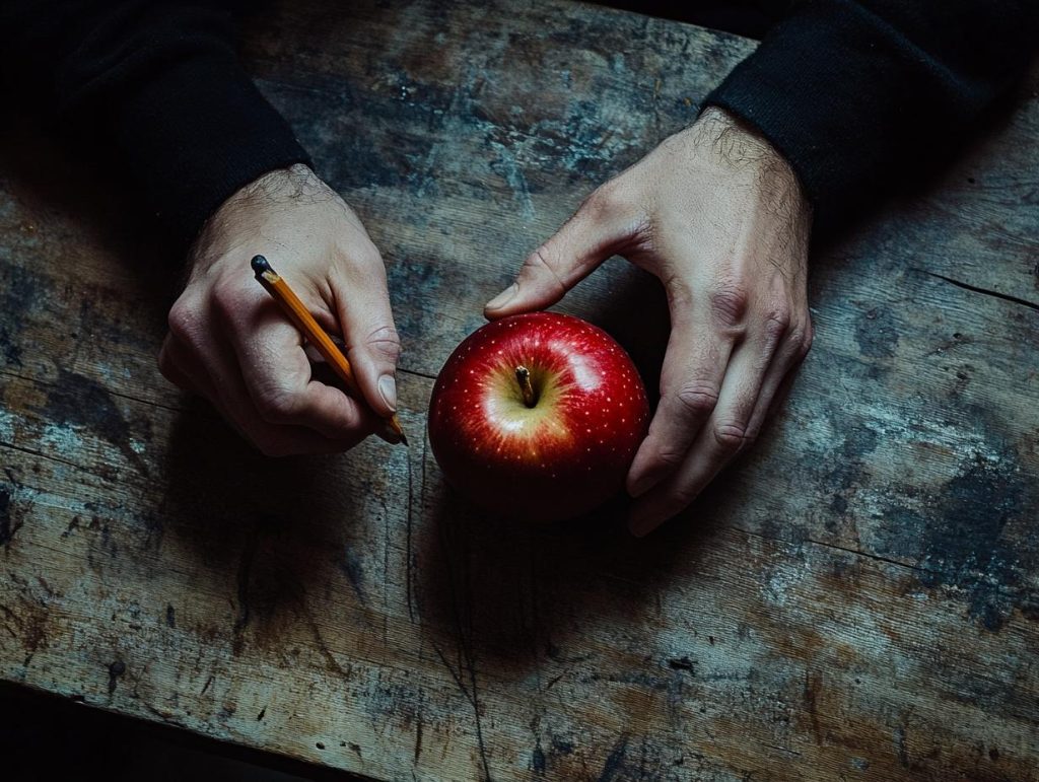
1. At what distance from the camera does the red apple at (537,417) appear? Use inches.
17.8 in
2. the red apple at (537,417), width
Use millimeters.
82 mm
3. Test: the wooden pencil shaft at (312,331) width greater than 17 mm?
no
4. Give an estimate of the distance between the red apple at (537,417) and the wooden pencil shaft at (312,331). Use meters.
0.088 m
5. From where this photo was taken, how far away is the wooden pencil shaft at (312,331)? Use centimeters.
44.1 cm
